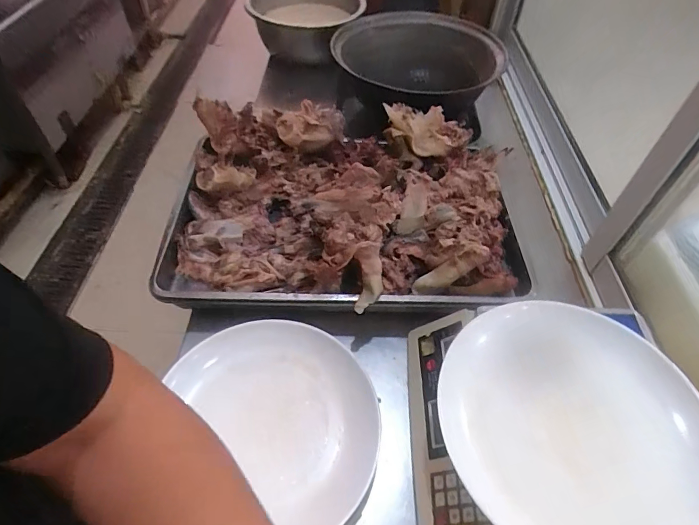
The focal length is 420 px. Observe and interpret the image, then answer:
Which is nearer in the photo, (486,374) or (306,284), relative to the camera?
(486,374)

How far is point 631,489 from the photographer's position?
40.9cm

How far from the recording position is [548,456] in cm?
43.7

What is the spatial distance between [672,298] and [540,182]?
35.0cm

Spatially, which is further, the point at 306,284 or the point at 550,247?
the point at 550,247

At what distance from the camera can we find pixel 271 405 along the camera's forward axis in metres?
0.571

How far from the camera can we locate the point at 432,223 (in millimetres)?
674

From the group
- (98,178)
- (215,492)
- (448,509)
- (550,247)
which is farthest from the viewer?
(98,178)

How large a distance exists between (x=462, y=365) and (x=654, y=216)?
39.3 centimetres

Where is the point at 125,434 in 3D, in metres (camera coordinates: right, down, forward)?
(-0.156, 0.120, 0.293)

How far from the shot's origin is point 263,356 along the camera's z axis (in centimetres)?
60.1

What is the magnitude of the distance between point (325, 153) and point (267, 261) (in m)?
0.233

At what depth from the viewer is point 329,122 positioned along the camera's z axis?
75.9cm

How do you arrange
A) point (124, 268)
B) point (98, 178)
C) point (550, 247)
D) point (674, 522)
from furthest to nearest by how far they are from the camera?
point (98, 178) > point (124, 268) > point (550, 247) > point (674, 522)

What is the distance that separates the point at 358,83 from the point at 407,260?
50.8cm

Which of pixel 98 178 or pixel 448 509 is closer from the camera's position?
pixel 448 509

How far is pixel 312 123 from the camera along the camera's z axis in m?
0.753

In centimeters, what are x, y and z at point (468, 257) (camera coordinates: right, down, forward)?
(17.7, -0.7, 62.5)

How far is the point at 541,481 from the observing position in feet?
1.392

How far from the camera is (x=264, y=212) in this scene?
74.5 cm

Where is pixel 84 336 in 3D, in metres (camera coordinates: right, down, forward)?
(-0.194, 0.054, 0.307)

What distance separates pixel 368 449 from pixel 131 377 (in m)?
0.326

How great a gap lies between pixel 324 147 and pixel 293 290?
28.3cm
